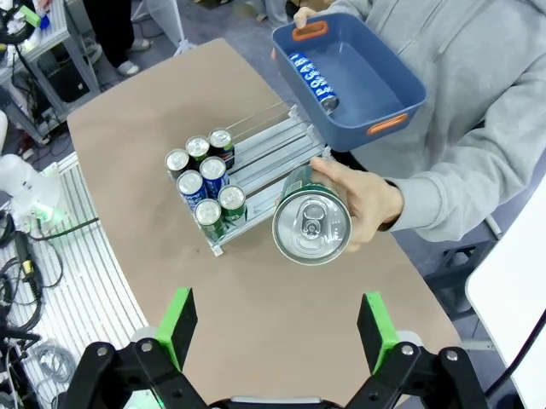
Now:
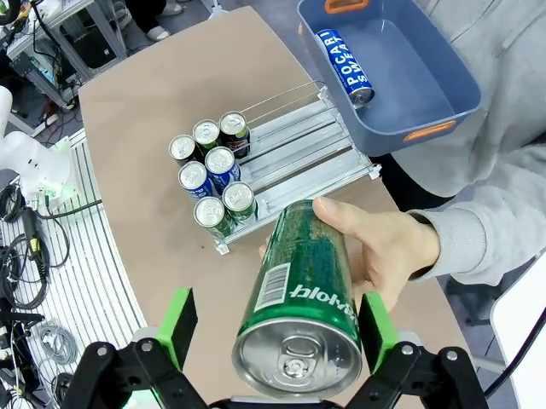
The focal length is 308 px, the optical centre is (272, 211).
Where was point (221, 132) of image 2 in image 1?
[210, 146]
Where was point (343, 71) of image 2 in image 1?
[312, 85]
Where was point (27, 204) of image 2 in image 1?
[18, 228]
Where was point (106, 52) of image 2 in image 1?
[80, 86]
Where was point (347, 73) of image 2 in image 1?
[315, 87]
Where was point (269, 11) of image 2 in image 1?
[232, 43]
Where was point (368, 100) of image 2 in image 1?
[334, 107]
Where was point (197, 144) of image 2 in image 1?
[190, 157]
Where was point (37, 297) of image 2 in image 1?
[32, 319]
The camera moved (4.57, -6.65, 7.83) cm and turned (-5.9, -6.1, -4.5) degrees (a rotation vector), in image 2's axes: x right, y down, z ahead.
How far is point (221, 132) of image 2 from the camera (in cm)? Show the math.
Match in image 1: (210, 146)
Lens distortion: small
Without the rotation = (210, 146) rotated by (5.9, 6.1, 4.5) degrees = (249, 110)
Parallax in x = 249 - 221 = 28 px
Pixels from centre = 249 - 272 = -23 px
Depth = (focal length * move right - pixels from centre * move ahead) / parallax = (308 * 4.57 - (-23) * 7.83) / 28 = (1407.56 - (-180.09)) / 28 = 1587.65 / 28 = 56.7 cm
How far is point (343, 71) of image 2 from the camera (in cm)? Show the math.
Match in image 1: (312, 85)
Lens distortion: too large to triangulate
Depth: about 40.3 cm
